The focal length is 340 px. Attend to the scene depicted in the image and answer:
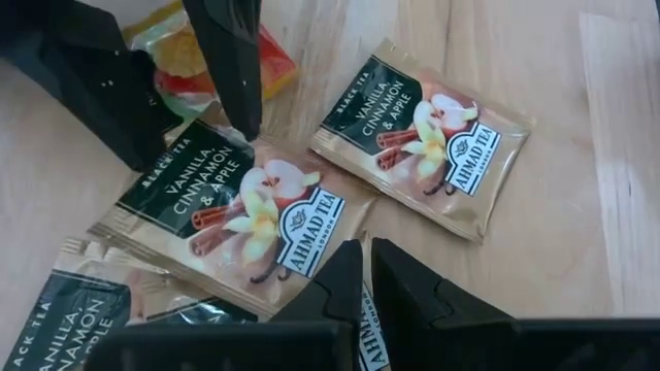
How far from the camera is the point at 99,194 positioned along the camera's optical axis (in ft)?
0.403

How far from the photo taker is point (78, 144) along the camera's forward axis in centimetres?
12.9

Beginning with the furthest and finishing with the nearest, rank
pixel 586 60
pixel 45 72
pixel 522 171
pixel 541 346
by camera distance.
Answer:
pixel 586 60, pixel 522 171, pixel 45 72, pixel 541 346

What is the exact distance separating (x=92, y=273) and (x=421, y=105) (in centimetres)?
13.7

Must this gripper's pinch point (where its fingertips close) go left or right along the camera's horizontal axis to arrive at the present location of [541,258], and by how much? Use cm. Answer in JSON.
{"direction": "right", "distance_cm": 6.9}

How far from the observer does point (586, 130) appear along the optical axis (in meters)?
0.146

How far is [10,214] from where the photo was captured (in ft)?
0.389

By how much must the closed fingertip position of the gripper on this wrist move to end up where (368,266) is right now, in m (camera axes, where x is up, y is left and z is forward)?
(-0.007, -0.002, 0.005)

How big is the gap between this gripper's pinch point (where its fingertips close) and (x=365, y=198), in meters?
0.025

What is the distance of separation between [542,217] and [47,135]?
0.647 feet

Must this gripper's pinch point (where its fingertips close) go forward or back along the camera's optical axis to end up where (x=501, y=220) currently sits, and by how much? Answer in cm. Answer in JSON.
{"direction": "forward", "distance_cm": 1.9}

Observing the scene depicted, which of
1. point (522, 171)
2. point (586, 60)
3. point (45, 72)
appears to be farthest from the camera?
point (586, 60)

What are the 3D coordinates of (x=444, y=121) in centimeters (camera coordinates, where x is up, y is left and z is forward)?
(2.8, -4.6, 13.6)

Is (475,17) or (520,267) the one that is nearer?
(520,267)

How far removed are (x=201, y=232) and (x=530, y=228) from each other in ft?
0.407

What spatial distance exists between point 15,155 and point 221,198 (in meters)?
0.081

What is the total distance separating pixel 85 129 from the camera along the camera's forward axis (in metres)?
0.131

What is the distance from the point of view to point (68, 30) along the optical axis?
0.369ft

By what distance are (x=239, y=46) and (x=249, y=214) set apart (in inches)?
2.25

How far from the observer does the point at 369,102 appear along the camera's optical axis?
0.458 ft

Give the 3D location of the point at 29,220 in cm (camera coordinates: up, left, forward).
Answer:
(-1.1, 10.9, 11.8)

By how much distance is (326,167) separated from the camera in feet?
0.433

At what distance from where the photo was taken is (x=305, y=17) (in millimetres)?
158

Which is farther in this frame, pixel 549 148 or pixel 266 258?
pixel 549 148

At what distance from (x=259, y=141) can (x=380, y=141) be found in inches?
1.89

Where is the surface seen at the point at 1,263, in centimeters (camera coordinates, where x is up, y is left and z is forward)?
(-2.5, 11.3, 11.3)

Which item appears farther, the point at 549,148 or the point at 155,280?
the point at 549,148
